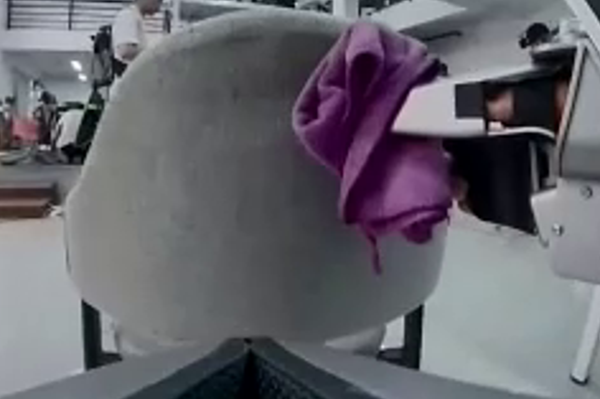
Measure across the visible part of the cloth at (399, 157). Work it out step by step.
Actual size ≈ 13.0 cm
Edge pixels: (337, 40), (436, 226)
Size in pixels = √((436 - 337)² + (226 - 40)²) = 211 px
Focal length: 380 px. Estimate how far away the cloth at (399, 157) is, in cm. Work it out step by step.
Depth = focal length × actual size / size in pixels = 380 × 13.0 / 211 = 23.4 cm
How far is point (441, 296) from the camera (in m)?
1.657
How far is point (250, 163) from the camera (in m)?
0.276
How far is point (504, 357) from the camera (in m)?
1.114
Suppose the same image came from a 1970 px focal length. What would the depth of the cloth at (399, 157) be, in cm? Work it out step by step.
Depth = focal length × actual size / size in pixels = 1970 × 13.0 / 211 = 121.4 cm
